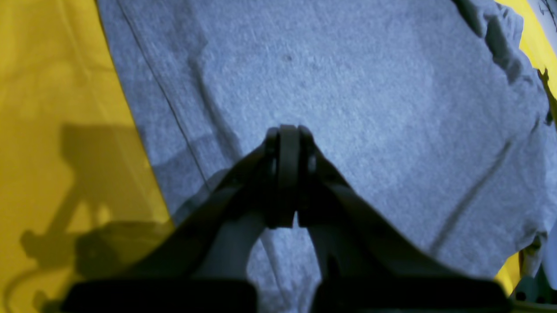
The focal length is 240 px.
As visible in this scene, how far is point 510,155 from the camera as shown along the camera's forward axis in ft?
1.072

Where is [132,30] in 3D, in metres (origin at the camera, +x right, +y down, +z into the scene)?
(-0.105, -0.092, 0.175)

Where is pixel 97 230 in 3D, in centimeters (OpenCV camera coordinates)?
(-11.6, 4.7, 15.4)

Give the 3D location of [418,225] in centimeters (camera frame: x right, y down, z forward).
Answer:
(14.9, 7.4, 25.0)

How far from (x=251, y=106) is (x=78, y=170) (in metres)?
0.127

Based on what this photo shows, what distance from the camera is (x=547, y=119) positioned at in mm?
378

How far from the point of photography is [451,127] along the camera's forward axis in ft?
0.970

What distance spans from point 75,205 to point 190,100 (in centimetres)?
10.1

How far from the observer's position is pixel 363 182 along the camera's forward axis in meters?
0.235

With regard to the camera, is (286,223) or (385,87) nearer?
(286,223)

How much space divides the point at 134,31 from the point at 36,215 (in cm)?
13.7

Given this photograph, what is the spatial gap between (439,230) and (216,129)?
0.258 meters

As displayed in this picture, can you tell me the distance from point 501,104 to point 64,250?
51.7 centimetres

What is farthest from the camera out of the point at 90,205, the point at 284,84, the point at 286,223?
the point at 284,84

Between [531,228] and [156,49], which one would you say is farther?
[531,228]

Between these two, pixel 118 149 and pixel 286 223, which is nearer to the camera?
pixel 286 223

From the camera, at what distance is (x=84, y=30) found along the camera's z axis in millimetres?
168

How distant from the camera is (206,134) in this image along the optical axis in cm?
18.7

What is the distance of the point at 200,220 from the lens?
69 millimetres

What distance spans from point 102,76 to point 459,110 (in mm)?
386

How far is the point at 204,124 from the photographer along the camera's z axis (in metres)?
0.187

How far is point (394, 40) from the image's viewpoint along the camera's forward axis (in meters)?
0.285

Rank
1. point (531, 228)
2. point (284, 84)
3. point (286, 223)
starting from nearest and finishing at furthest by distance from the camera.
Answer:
point (286, 223), point (284, 84), point (531, 228)
